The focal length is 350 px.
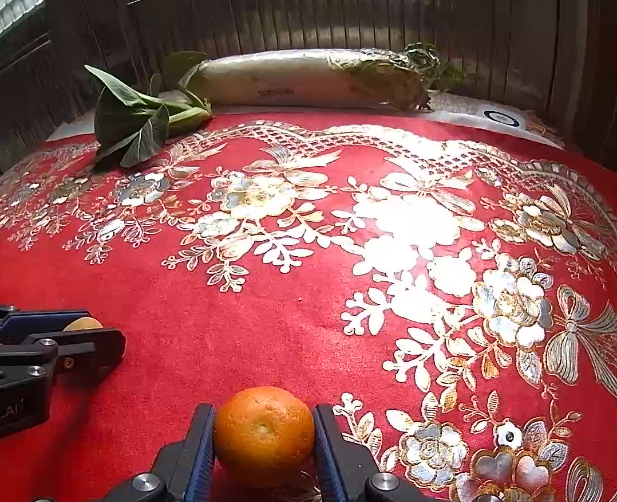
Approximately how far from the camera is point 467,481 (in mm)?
105

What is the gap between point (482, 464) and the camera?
109 mm

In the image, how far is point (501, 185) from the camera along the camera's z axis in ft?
0.827

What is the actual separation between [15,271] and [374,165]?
1.005 ft

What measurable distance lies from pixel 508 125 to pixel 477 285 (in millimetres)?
245

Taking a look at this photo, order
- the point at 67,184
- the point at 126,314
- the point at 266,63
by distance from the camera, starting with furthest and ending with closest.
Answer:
the point at 266,63, the point at 67,184, the point at 126,314

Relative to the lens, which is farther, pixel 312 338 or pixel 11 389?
pixel 312 338

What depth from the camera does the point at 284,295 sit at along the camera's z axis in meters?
0.180

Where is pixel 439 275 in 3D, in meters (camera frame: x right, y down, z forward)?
(0.072, 0.011, 0.184)

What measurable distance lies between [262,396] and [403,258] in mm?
121

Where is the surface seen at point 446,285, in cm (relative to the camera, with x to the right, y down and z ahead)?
(7.4, 1.5, 17.9)

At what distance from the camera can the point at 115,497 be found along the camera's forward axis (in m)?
0.055

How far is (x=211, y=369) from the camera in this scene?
150mm

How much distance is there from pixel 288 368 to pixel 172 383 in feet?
0.178

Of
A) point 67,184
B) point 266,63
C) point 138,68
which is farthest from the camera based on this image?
point 138,68

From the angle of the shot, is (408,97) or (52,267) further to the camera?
(408,97)

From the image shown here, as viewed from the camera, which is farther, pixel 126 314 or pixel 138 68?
pixel 138 68

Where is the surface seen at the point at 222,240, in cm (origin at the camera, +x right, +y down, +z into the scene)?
(-5.3, -0.7, 21.7)

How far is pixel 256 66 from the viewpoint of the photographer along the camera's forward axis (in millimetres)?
366

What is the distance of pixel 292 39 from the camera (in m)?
0.502

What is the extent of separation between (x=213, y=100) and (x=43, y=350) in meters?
0.372

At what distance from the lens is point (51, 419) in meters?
0.127

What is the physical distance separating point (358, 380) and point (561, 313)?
0.417 ft
